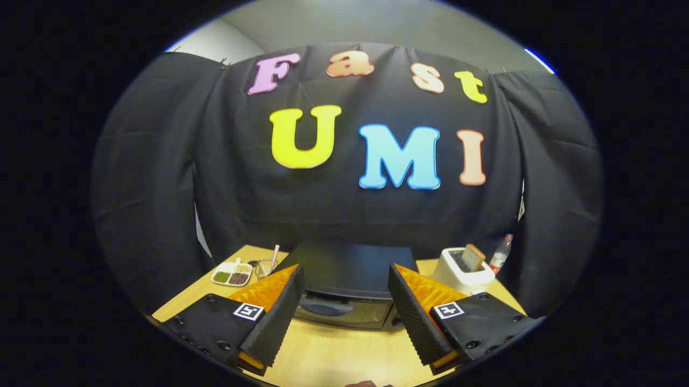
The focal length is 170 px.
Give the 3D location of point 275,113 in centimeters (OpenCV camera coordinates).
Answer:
(-34.4, -44.1, 66.3)

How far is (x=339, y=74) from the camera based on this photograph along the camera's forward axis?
63.0 cm

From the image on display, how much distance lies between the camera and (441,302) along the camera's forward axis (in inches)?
2.76

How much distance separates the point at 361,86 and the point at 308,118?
0.999 ft

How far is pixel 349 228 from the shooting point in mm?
716

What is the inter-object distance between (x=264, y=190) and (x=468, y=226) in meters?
0.991

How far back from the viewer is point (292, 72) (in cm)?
62.9

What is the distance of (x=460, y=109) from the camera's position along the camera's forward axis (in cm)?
63.0

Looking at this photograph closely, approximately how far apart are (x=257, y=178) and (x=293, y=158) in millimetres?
200

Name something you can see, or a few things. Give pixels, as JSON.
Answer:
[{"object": "dark oval handle", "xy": [325, 307]}, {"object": "black boxy toaster oven", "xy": [347, 285]}, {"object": "pink straw", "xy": [276, 251]}, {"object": "pale wooden bench", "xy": [344, 355]}, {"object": "white pop-up toaster", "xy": [463, 271]}, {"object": "red cap", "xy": [510, 237]}]

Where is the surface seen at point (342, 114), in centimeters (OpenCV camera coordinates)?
(-2.9, -39.8, 66.0)

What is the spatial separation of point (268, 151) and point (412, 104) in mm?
691

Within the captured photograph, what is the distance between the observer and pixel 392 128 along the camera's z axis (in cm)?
66.1

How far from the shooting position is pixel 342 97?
649mm

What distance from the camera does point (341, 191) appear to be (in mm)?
698
